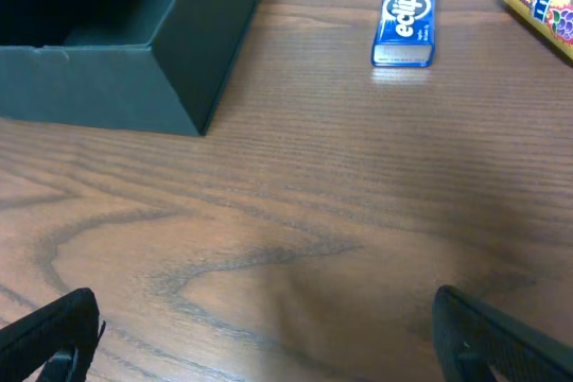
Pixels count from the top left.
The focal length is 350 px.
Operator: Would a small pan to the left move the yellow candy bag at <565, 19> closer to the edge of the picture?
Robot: yes
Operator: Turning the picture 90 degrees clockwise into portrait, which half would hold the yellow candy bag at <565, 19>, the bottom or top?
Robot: bottom
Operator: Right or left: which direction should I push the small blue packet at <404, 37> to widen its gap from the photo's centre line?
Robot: right
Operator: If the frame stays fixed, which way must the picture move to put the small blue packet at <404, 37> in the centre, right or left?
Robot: left
